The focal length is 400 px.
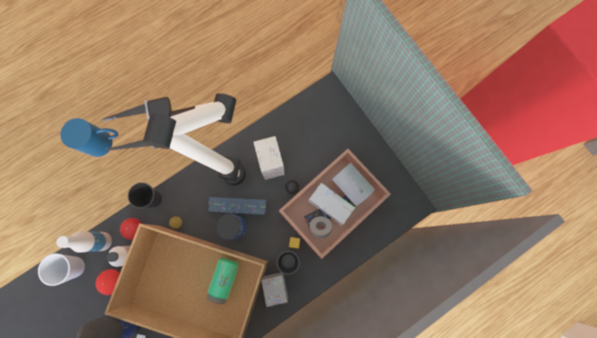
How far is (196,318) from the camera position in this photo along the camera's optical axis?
4.129ft

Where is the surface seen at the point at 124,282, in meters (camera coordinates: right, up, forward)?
(-0.506, -0.330, 1.158)

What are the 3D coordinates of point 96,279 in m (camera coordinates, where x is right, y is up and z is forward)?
(-0.624, -0.341, 1.228)

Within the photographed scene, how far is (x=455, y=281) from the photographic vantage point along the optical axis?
0.838 metres

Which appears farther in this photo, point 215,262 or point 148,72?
point 148,72

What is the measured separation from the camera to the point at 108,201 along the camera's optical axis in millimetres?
2196

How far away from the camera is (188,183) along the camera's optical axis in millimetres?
1337

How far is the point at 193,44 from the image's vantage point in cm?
236.7

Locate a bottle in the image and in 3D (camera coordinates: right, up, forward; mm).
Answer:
(117, 255), at (-533, -256, 1170)

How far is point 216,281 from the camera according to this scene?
1.219 m

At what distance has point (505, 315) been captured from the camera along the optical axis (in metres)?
2.124

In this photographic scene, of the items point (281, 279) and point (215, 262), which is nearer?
point (281, 279)

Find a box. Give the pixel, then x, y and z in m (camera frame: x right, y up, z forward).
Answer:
(331,204), at (0.105, -0.112, 1.251)

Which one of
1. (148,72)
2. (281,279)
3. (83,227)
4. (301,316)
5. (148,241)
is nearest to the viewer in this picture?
(281,279)

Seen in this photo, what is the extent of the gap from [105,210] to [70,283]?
0.983m

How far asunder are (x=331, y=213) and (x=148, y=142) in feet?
1.994

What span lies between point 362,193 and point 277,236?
317mm

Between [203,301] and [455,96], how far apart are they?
3.137 ft

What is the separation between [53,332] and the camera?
4.093 ft

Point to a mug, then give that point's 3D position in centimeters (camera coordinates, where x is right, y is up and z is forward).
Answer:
[353,184], at (16.6, -4.7, 118.9)
